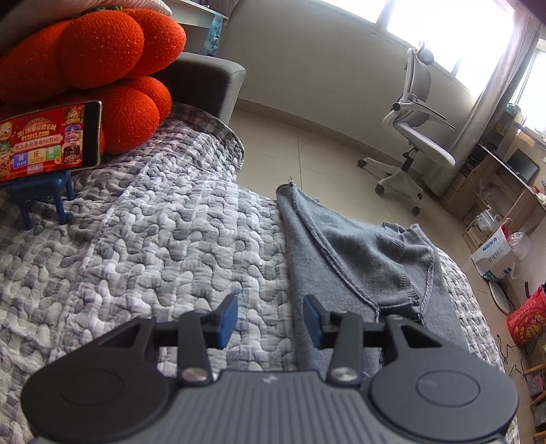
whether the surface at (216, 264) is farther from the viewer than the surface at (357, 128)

no

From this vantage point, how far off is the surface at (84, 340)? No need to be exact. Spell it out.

six inches

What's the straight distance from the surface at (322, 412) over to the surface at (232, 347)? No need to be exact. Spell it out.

six inches

